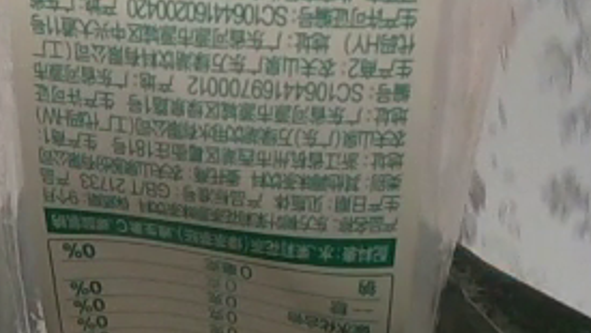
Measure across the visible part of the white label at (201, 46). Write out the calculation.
Real size ≈ 3.9 cm
Opposite edges: (16, 46), (435, 46)
Size in pixels = 435 - 16 = 419 px
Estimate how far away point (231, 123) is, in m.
0.081
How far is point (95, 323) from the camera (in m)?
0.094
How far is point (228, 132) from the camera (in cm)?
8.2
